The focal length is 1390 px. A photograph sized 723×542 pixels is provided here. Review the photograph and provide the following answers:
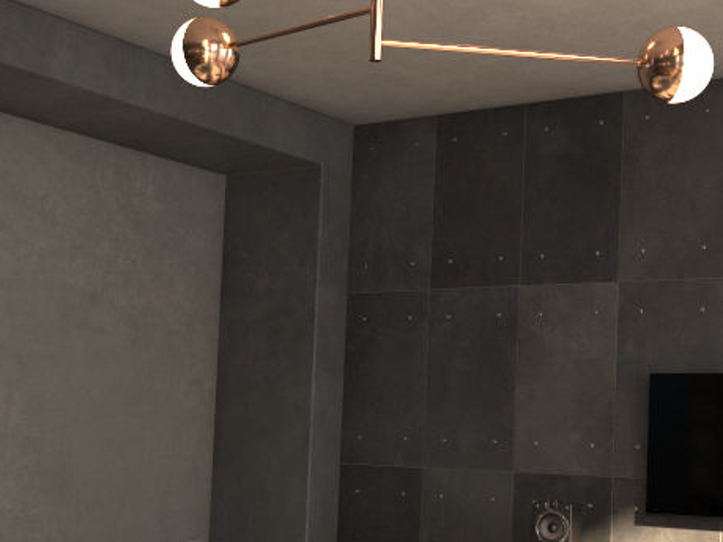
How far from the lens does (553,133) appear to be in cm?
767

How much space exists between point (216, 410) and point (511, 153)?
7.73ft

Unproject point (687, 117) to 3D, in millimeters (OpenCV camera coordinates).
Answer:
(1668, -780, 7234)

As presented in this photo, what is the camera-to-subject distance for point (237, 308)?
8.43m

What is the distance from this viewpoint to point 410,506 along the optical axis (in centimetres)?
788

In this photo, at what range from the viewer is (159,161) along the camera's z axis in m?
8.13

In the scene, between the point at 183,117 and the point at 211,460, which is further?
the point at 211,460

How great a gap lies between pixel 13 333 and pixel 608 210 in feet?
10.4

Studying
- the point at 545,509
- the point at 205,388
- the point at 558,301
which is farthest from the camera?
the point at 205,388

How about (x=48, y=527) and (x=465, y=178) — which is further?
(x=465, y=178)

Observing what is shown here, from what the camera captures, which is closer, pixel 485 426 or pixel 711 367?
pixel 711 367

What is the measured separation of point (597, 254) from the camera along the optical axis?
7.42 meters

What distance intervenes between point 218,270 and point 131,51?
1.93 meters

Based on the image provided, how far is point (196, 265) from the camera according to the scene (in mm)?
8347

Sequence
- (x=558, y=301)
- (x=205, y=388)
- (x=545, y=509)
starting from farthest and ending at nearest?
1. (x=205, y=388)
2. (x=558, y=301)
3. (x=545, y=509)

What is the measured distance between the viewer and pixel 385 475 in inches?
315

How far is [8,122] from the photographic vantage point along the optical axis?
23.7ft

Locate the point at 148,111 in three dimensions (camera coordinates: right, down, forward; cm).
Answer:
(-107, -80, 704)

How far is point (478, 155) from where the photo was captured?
26.0ft

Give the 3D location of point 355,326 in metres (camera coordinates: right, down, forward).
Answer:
(-0.04, 0.34, 8.27)

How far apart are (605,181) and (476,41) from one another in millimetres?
1226

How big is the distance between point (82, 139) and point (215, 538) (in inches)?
98.5

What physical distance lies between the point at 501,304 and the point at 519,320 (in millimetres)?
142
